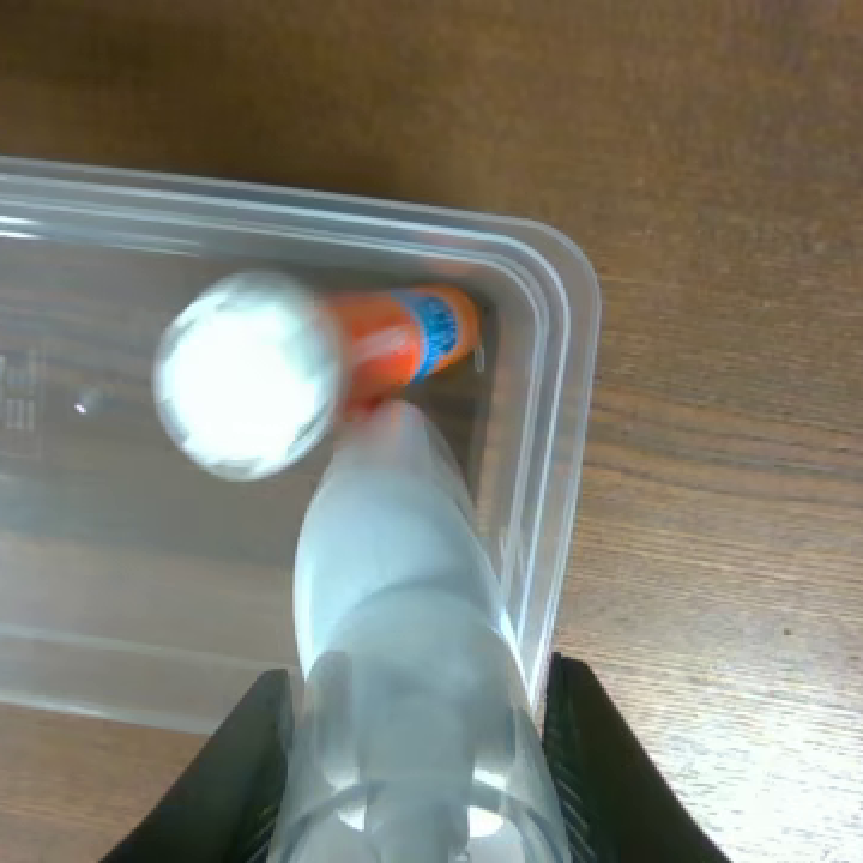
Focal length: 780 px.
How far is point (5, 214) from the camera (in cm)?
28.3
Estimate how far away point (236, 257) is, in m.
0.275
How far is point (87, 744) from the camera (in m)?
0.306
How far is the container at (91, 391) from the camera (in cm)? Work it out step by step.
Real size ≈ 20.6 cm
Opposite edges: (57, 708), (116, 171)
Size in pixels = √((116 − 57)² + (708 − 171)²) = 540 px
Depth = focal length × real size / size in pixels = 780 × 20.6 / 540 = 29.8 cm
